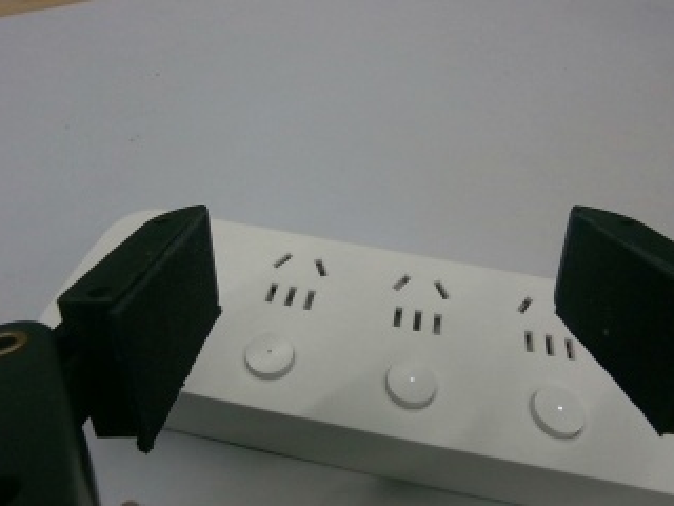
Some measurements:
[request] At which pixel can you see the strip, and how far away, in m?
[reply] x=415, y=338, 0.145 m
